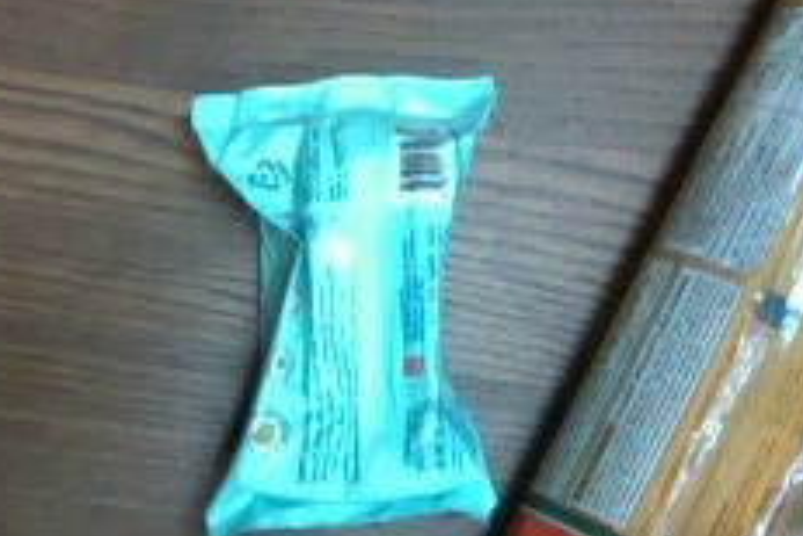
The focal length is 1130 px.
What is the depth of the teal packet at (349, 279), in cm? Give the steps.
True size ≈ 12.4 cm
Edge pixels: (343, 78), (358, 523)
Apparent size = √((358 - 343)² + (523 - 78)²) = 445 px
Depth = focal length × true size / apparent size = 1130 × 12.4 / 445 = 31.5 cm
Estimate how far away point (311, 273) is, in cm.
30.1
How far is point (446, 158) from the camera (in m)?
0.306
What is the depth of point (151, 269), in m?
0.329
